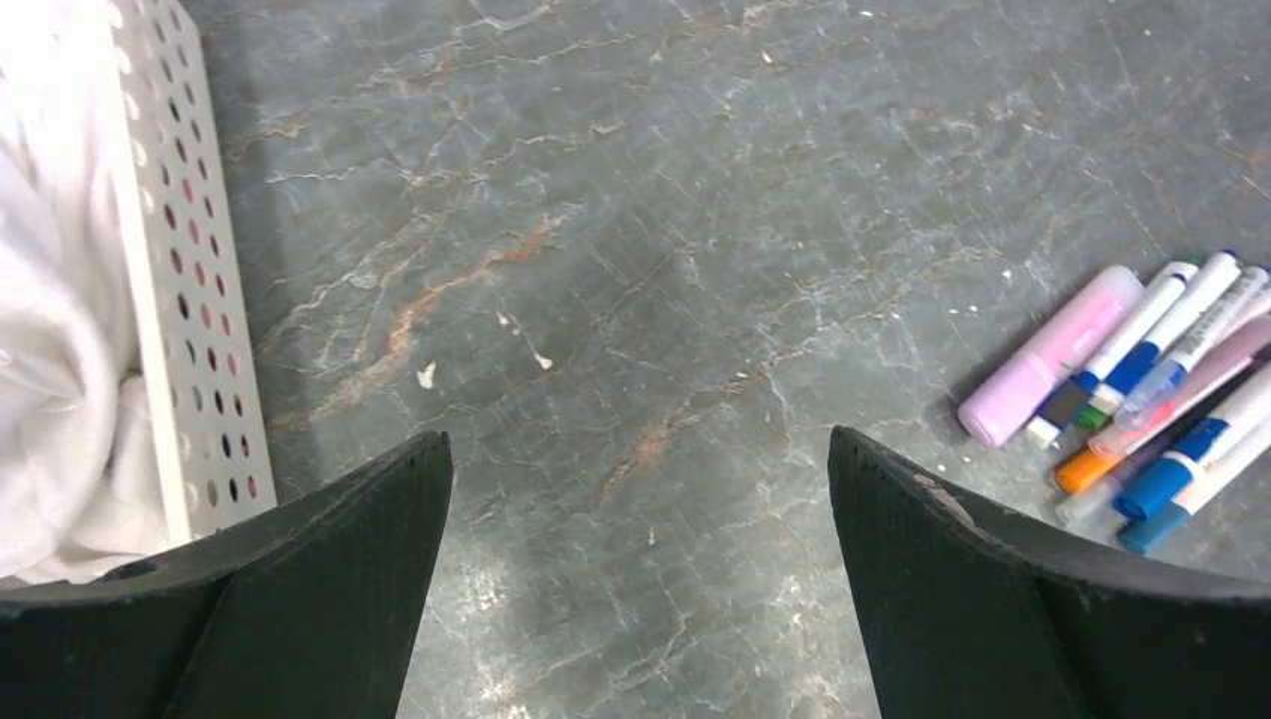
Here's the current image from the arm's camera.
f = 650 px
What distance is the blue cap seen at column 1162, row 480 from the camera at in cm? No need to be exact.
The depth is 29 cm.
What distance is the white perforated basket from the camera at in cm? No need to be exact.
The depth is 21 cm.
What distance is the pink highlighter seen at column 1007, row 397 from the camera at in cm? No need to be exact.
The depth is 28 cm.
